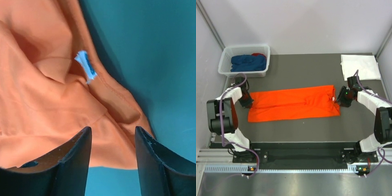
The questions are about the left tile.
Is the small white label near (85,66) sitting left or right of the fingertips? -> left
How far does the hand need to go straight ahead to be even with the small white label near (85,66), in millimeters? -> 53 millimeters
